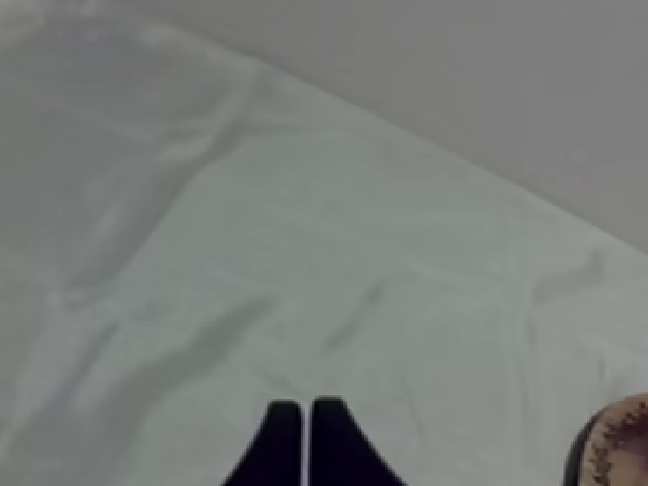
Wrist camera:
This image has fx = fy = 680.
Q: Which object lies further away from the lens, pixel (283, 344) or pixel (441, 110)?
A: I'd go with pixel (441, 110).
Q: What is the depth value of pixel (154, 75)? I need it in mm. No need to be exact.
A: It's 583 millimeters away.
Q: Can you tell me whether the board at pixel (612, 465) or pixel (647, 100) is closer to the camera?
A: That would be the board at pixel (612, 465).
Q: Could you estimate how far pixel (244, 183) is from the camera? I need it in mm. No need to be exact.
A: That's 506 millimeters.
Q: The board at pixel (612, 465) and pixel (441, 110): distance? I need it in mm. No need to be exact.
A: Roughly 391 millimeters.
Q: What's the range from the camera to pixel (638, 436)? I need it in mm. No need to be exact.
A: 437 millimeters or so.
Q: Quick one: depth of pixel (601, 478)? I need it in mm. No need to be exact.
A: It's 387 millimeters away.
